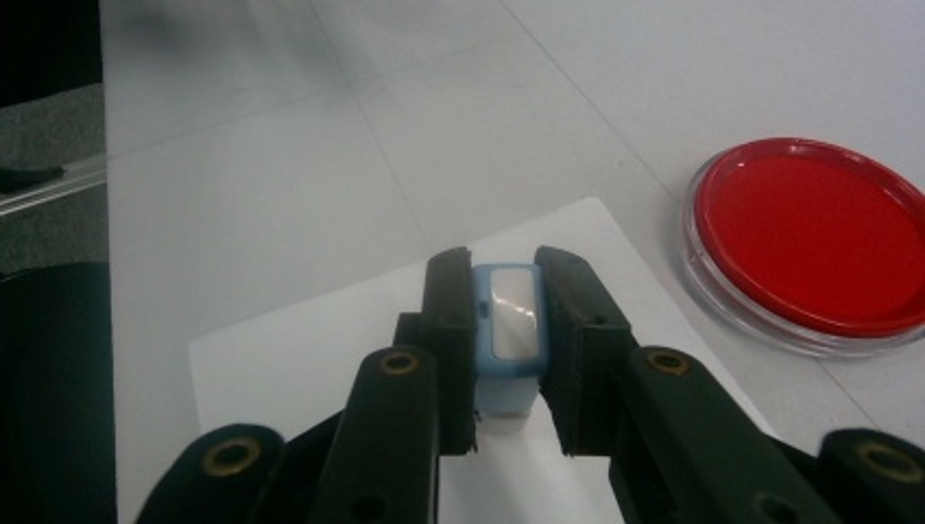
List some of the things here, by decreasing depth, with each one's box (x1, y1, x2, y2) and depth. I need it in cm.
- red round lid container: [685, 138, 925, 356], 14.7 cm
- white paper sheet: [190, 199, 770, 524], 14.7 cm

